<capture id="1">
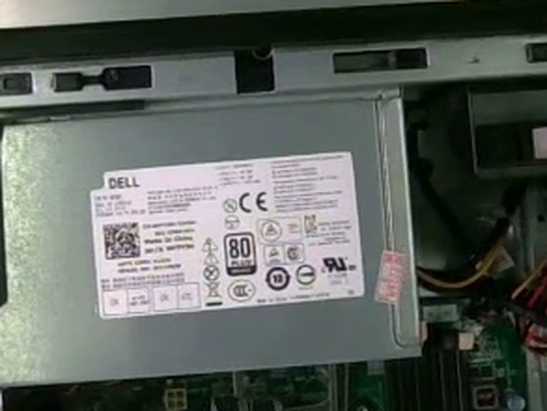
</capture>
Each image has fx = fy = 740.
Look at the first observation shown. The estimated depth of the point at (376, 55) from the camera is 211 mm.
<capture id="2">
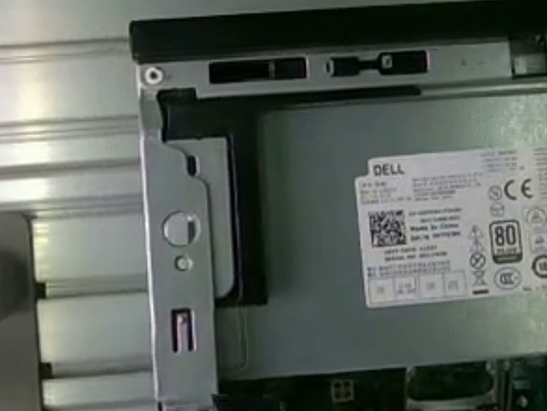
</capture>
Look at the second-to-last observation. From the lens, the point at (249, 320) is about 218 mm away.
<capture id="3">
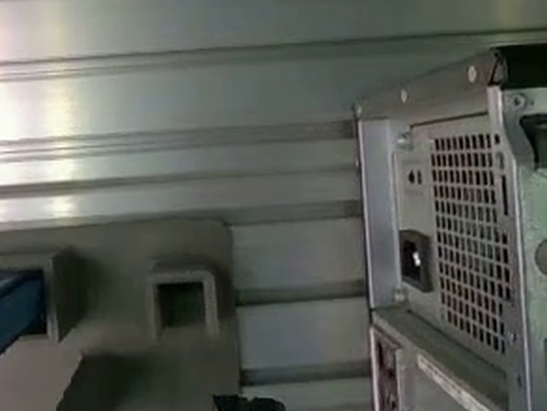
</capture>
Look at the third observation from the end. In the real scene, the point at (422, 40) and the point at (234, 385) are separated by 199 mm, point to point.
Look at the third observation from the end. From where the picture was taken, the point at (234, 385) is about 349 mm away.
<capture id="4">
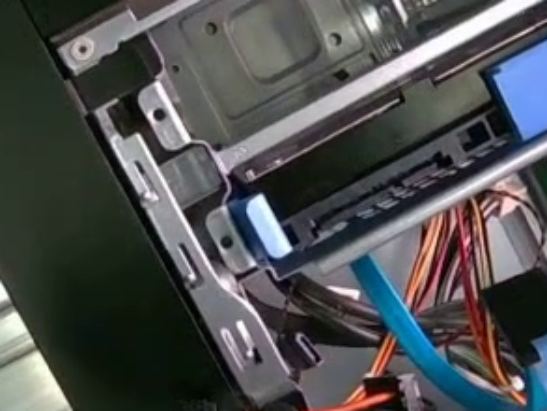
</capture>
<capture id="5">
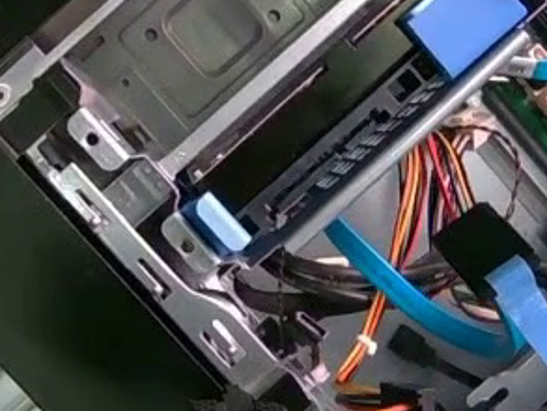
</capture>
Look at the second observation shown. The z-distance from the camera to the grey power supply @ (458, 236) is 220 mm.
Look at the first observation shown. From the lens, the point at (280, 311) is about 219 mm away.
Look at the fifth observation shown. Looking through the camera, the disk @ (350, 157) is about 201 mm away.
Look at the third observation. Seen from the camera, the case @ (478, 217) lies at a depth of 262 mm.
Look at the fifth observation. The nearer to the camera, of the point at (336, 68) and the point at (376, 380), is the point at (336, 68).
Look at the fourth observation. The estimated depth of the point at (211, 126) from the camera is 340 mm.
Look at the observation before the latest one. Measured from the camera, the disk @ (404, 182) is 198 mm away.
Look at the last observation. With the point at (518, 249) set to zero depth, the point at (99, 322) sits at 26 mm.
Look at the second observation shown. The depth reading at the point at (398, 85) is 207 mm.
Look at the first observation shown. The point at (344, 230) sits 221 mm from the camera.
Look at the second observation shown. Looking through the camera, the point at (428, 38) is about 206 mm away.
